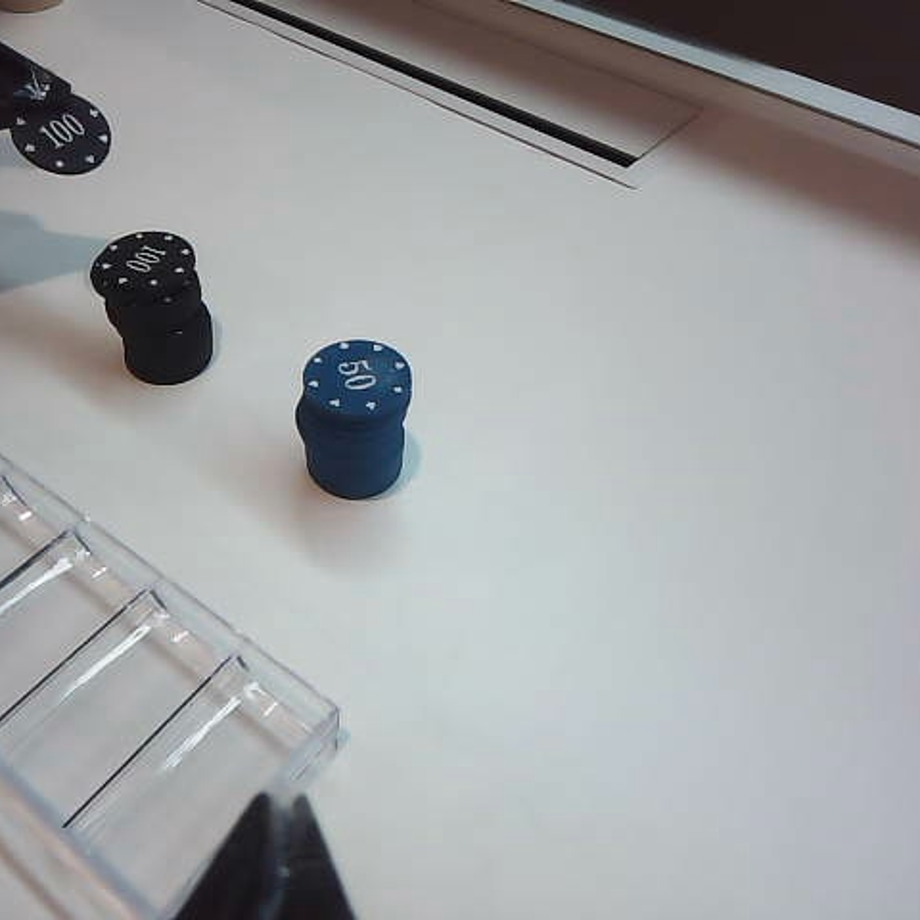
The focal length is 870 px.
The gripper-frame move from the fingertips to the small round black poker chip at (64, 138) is 4.7 inches left, 0.2 inches up and 12.3 inches forward.
